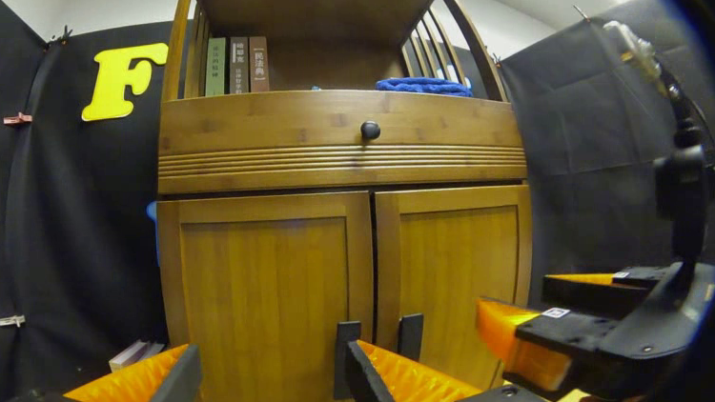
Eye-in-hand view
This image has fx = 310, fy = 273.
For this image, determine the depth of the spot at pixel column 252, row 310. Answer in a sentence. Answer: It's 35.7 centimeters away.
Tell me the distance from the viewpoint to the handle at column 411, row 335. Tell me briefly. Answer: Somewhere near 38.1 centimeters.
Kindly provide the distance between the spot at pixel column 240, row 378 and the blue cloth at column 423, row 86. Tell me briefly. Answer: ~62.8 centimeters
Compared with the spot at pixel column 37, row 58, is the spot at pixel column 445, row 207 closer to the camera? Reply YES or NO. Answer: YES
